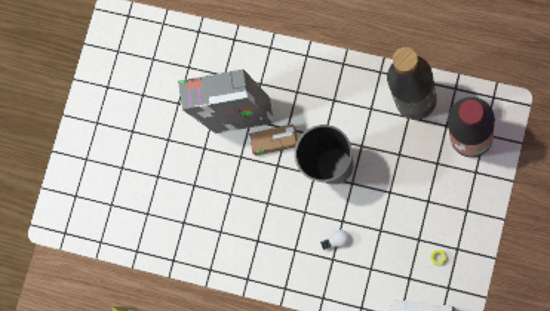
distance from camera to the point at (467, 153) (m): 1.39
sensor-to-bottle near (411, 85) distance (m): 1.28
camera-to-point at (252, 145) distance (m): 1.46
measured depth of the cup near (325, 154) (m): 1.46
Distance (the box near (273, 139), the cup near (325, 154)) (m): 0.08
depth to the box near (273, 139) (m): 1.46
